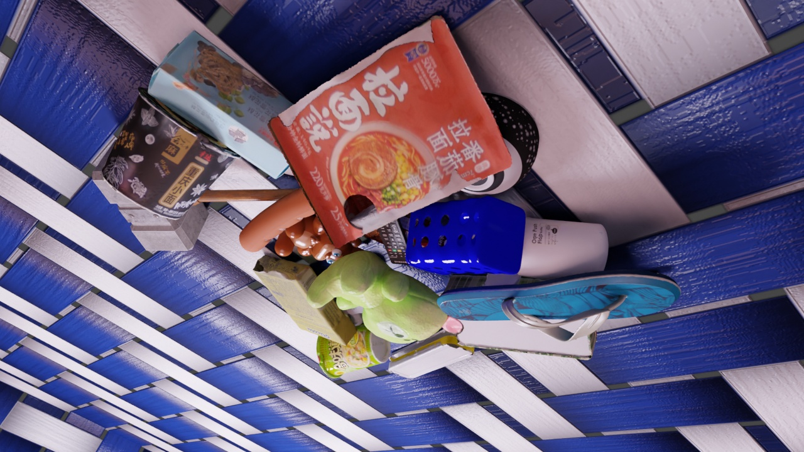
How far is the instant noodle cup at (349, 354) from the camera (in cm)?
104.3
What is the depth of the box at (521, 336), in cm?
82.1
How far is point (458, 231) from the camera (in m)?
0.65
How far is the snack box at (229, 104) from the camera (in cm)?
66.4
